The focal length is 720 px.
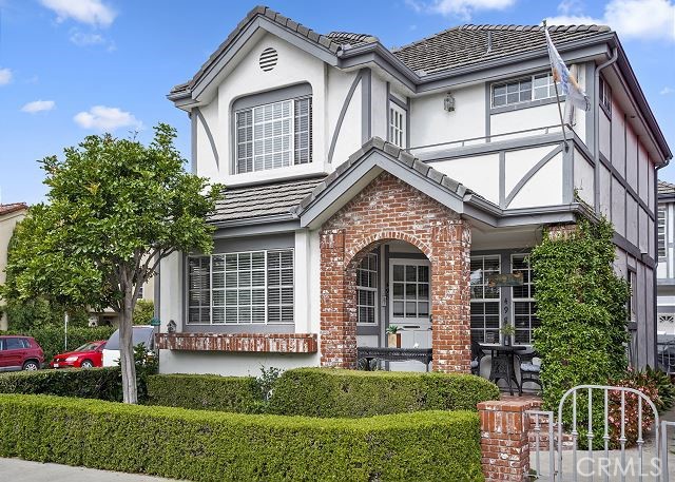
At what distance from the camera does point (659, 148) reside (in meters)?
19.5

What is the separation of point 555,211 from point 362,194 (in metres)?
3.09

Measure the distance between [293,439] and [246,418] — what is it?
2.74 ft

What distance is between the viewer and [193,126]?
640 inches

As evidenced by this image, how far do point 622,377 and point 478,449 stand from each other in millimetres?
5166

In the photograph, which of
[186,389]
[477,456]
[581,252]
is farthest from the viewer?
[186,389]

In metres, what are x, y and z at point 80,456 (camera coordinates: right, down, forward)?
(-3.33, 2.79, 9.38)

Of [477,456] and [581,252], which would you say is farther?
[581,252]

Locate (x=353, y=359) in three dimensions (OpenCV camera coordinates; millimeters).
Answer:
(278, 2009, 12320)

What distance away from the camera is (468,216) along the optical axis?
11016 mm

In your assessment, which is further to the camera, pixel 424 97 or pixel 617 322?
pixel 424 97

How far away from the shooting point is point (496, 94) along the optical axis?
13.9 metres

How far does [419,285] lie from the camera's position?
47.9 ft

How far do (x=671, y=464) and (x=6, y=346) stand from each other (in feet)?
73.2

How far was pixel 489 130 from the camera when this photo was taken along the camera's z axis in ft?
45.4

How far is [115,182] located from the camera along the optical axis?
1188 cm

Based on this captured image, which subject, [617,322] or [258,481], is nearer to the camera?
[258,481]

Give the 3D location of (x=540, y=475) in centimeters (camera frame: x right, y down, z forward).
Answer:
(235, 270, 837)

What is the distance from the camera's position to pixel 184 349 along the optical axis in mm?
13891

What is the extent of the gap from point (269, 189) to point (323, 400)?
491cm

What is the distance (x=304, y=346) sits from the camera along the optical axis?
12.3 m

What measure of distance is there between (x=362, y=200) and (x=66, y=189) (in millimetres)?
4886

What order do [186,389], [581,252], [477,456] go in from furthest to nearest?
[186,389], [581,252], [477,456]
